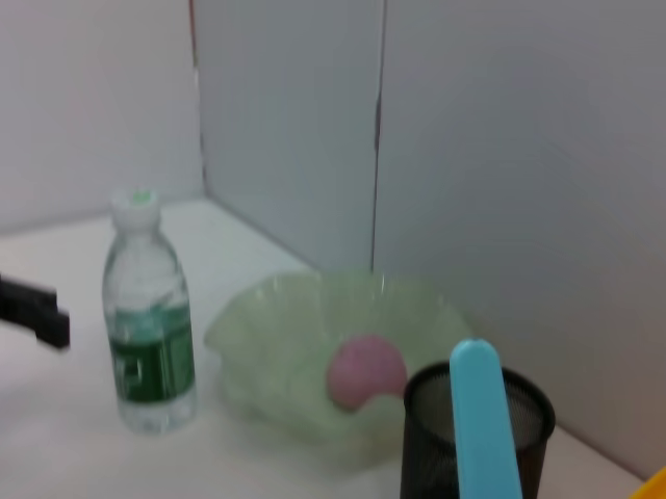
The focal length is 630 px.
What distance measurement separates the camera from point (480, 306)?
1.772 ft

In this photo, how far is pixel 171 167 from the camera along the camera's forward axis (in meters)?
0.928

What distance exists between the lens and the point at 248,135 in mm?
814

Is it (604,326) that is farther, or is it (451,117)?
(451,117)

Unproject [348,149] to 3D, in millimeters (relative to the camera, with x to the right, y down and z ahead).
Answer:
(8, -104, 641)

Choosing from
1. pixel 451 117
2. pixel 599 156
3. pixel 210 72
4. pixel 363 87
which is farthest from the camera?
pixel 210 72

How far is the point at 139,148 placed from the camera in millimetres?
890

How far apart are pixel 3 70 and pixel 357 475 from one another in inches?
24.96

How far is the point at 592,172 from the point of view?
16.74 inches

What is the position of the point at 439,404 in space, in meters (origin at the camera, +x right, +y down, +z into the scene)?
(0.062, 0.096, 0.392)

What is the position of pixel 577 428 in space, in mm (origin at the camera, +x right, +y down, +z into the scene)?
(183, 137, 490)

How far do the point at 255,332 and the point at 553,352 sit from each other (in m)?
0.248

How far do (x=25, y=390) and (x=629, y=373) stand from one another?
475 mm

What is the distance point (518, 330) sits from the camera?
51.2 cm

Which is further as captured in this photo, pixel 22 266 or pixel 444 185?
pixel 22 266

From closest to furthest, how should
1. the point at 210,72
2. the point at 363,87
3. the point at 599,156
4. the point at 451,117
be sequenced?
the point at 599,156
the point at 451,117
the point at 363,87
the point at 210,72

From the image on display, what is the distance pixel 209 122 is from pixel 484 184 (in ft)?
1.695

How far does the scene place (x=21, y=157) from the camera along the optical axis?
0.804 m

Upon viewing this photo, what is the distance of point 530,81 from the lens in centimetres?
44.7

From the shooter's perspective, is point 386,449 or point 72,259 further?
point 72,259

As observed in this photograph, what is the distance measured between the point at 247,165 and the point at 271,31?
0.192 meters

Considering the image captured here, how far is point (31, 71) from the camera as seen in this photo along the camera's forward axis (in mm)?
772

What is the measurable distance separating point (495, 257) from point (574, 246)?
7.5 centimetres
